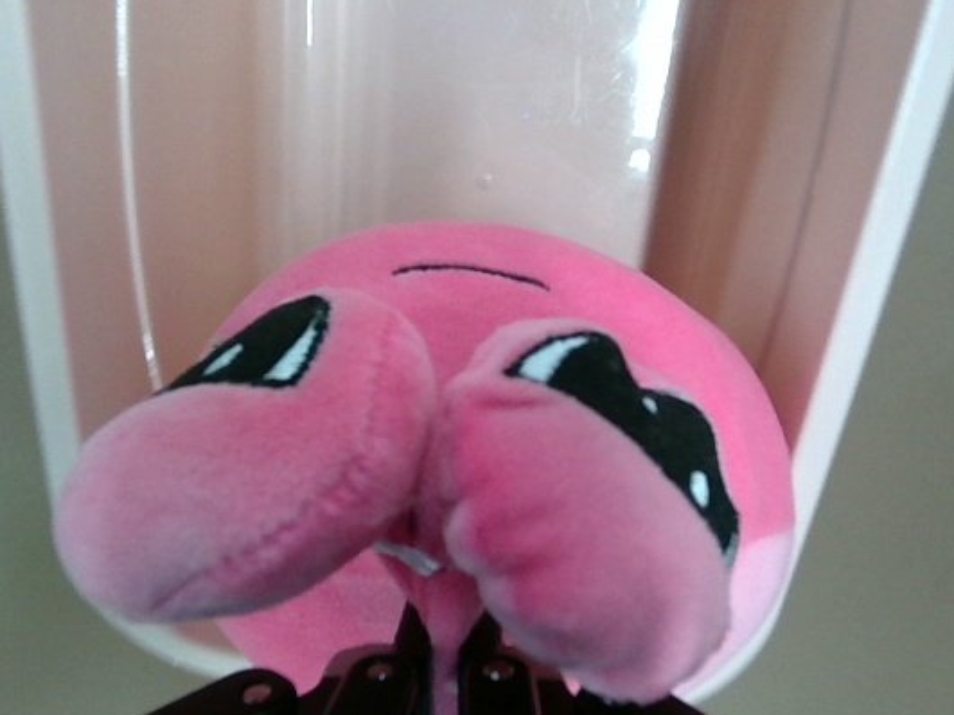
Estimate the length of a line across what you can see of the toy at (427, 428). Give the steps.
Real size ≈ 8.9 cm
Opposite edges: (420, 616), (435, 222)
Size in the image = √((435 − 420)² + (616 − 222)²) = 394 px
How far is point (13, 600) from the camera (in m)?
0.418
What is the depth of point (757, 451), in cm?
16.9
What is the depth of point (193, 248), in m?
0.284
